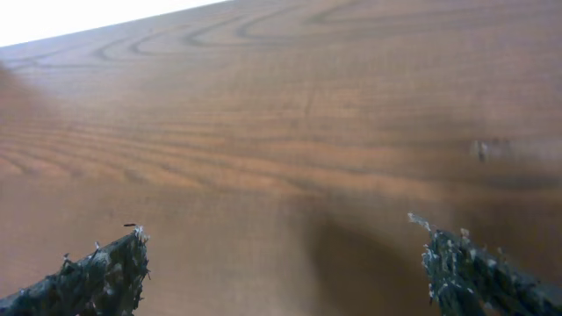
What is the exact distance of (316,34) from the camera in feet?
1.104

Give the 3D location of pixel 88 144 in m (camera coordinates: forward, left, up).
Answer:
(0.343, 0.231, 0.015)

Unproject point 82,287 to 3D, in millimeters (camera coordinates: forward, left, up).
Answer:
(71, 49, -33)

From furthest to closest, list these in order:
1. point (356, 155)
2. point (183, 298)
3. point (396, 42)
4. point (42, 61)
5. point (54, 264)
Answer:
1. point (42, 61)
2. point (396, 42)
3. point (54, 264)
4. point (356, 155)
5. point (183, 298)

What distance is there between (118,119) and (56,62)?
1.034 feet

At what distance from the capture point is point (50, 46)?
1.967ft

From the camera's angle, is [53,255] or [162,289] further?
[53,255]

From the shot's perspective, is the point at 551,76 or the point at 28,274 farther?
the point at 28,274

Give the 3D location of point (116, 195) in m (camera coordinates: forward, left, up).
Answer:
(0.275, 0.158, -0.037)

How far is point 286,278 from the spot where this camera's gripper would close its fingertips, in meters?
0.100

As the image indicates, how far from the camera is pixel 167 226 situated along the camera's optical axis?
0.776 feet

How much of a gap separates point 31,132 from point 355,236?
1.526ft

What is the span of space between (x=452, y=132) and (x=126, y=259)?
220mm

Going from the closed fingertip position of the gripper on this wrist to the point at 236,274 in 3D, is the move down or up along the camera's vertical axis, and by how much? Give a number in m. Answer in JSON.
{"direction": "down", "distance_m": 0.046}

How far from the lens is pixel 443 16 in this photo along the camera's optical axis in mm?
289

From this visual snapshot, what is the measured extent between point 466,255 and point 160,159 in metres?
0.274

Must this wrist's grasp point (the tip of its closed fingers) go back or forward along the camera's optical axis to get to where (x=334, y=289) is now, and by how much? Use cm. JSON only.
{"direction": "forward", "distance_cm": 7.7}

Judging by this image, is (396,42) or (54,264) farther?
(396,42)

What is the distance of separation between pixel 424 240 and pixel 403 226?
0.56 inches

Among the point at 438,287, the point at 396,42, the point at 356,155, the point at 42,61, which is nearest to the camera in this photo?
the point at 438,287

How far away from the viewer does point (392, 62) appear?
271mm

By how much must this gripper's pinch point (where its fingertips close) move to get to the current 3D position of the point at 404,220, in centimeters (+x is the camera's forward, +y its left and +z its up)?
(8.8, -8.1, -0.6)

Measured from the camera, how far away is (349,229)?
0.191 metres

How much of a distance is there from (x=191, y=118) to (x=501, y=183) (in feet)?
0.910

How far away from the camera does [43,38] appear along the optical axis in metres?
0.653

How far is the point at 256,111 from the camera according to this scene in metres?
0.287

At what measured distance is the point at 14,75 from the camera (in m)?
0.563
